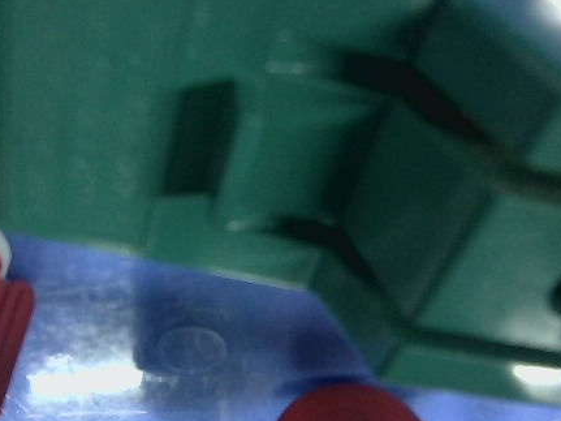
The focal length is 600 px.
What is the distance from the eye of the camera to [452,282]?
61 millimetres

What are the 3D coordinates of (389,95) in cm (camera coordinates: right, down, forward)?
(1.2, -1.2, 6.5)

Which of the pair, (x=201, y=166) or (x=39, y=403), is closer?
(x=201, y=166)

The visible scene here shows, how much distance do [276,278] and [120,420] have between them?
0.094 meters

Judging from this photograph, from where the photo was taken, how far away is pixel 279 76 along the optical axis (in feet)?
0.205

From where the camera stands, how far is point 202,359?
0.454 ft

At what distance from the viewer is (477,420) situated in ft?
0.531

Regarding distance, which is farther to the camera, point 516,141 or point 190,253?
point 190,253

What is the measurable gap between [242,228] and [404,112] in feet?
0.078

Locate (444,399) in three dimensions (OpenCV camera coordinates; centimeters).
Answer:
(4.2, 4.9, 15.5)

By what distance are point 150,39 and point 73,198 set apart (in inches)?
0.87

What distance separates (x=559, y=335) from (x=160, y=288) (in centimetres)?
7.9

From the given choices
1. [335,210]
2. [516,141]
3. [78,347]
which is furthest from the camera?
[78,347]

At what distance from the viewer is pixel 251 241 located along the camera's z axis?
0.076 metres

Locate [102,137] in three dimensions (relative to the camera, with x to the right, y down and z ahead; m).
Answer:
(-0.020, -0.008, 0.066)

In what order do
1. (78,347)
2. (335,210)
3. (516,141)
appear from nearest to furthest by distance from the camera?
1. (516,141)
2. (335,210)
3. (78,347)

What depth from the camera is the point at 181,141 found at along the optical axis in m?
0.067

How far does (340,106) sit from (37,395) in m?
0.116

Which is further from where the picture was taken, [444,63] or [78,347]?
[78,347]

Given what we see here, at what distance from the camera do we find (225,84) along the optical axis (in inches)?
2.49

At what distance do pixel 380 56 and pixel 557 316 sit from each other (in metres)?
0.034

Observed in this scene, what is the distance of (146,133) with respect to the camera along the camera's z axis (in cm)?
6.6

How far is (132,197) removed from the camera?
7.1 cm
